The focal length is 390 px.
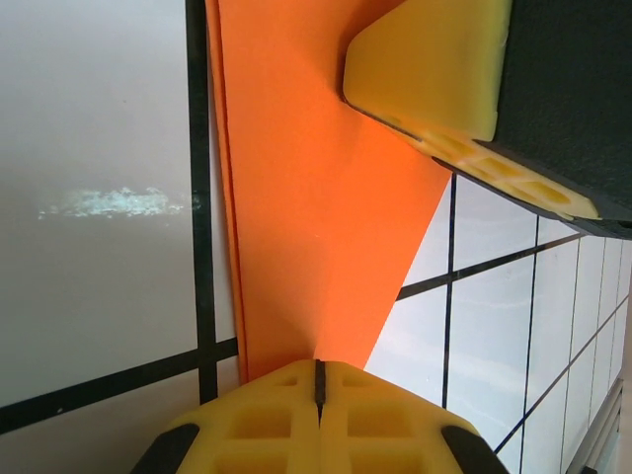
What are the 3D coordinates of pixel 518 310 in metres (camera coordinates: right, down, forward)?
(0.107, 0.037, 0.203)

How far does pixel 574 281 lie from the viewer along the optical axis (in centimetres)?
28.5

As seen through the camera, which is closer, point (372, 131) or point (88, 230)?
point (88, 230)

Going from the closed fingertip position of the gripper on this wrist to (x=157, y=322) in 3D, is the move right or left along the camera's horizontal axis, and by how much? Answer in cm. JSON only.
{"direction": "left", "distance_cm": 2.9}

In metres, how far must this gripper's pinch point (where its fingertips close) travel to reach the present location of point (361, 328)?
0.022

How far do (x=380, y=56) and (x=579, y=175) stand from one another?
0.153ft

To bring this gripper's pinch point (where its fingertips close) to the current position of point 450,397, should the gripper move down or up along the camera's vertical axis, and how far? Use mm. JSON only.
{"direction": "down", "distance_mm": 29}

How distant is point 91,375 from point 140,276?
17mm

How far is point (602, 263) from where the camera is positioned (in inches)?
13.99

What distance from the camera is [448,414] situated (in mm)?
68

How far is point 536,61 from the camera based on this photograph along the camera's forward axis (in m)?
0.066

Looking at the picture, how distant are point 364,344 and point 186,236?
6.3 centimetres

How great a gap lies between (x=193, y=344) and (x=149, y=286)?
0.015m

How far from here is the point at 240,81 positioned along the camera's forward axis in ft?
0.249

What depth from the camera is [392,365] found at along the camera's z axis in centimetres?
12.4

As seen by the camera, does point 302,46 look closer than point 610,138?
No

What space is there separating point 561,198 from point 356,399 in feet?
0.190

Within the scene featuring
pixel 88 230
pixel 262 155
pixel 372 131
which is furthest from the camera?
pixel 372 131

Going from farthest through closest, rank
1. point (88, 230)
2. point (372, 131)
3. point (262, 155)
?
1. point (372, 131)
2. point (262, 155)
3. point (88, 230)

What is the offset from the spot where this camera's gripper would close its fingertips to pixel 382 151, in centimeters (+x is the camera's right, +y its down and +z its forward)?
(1.8, -5.9, 1.5)

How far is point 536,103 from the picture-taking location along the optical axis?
6.7cm

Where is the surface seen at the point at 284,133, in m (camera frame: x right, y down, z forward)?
(-0.006, -0.023, 0.085)

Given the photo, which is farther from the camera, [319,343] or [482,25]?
[319,343]

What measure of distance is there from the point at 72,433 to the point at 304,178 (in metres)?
0.064

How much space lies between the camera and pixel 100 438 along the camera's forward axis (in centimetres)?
6.4

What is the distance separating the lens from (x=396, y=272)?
0.120 meters

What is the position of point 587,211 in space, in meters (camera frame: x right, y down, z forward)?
(0.055, -0.006, 0.078)
